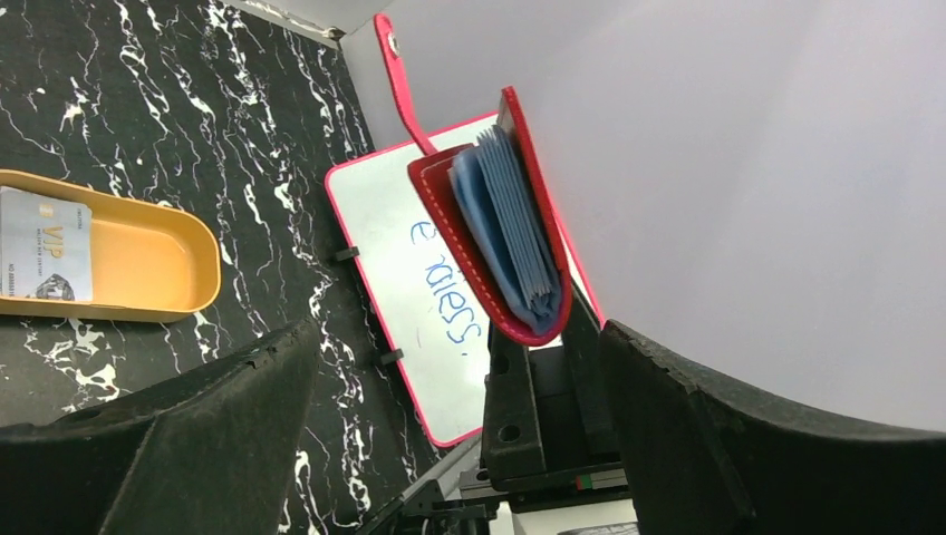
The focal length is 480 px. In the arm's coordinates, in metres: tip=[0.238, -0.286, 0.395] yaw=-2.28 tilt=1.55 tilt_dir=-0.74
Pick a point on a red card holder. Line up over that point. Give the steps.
Red card holder: at (428, 169)
Going straight down, the gripper lands: left of the image
Gap right in the image ≈ -0.030 m, ignoring height (the point only appears right of the landing spot because of the viewpoint)
Gap up in the image ≈ 0.039 m
Image right, in the arm's axes = (cos(yaw), sin(yaw)) = (cos(-2.28), sin(-2.28)) = (-0.651, -0.759)
Image up, in the arm's axes = (-sin(yaw), cos(yaw)) = (0.759, -0.651)
Move = gap right · image right + gap up · image up = -0.030 · (-0.651, -0.759) + 0.039 · (0.759, -0.651) = (0.049, -0.003) m
New position = tip + move = (0.238, -0.286) + (0.049, -0.003) = (0.287, -0.289) m
Distance to move = √(0.049² + (-0.003)²) = 0.049 m
Already lined up (within 0.02 m)? 0.049 ≥ 0.02, so no
